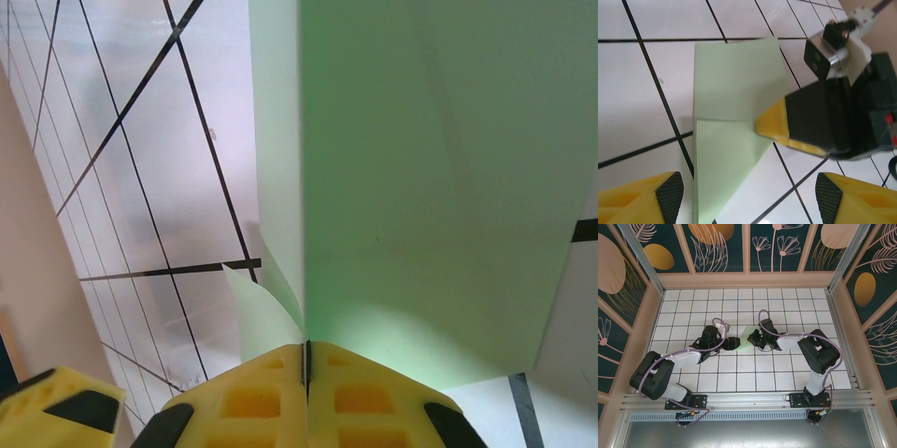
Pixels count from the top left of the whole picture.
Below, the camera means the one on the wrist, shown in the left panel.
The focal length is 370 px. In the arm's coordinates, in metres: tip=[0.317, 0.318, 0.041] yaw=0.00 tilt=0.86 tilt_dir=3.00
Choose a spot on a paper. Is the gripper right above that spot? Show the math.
Paper: at (421, 187)
Spot straight below the gripper: (370, 324)
Error right in the picture ~ 0.011 m
Error up in the picture ~ 0.043 m
Picture right, in the arm's axes = (cos(yaw), sin(yaw)) = (cos(0.00), sin(0.00)) = (1.000, 0.000)
Picture up, in the arm's axes = (-sin(yaw), cos(yaw)) = (0.000, 1.000)
Move = error right * picture right + error up * picture up = 0.011 * (1.000, 0.000) + 0.043 * (0.000, 1.000) = (0.011, 0.043) m
Target = tip + move = (0.317, 0.318) + (0.011, 0.043) = (0.328, 0.361) m
Distance to move = sqrt(0.011**2 + 0.043**2) = 0.044 m
Lined up (within 0.02 m)? 0.044 >= 0.02, so no
